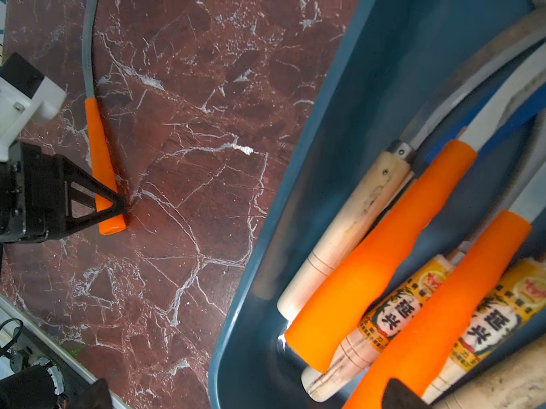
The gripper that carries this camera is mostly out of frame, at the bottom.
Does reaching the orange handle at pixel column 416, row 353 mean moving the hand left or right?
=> right
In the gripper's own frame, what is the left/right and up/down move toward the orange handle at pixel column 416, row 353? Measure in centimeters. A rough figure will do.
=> right by 9, down by 3
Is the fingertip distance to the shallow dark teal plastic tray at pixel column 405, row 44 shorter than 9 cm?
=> No.
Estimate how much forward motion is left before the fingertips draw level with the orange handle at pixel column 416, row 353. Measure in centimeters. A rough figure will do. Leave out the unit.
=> 5
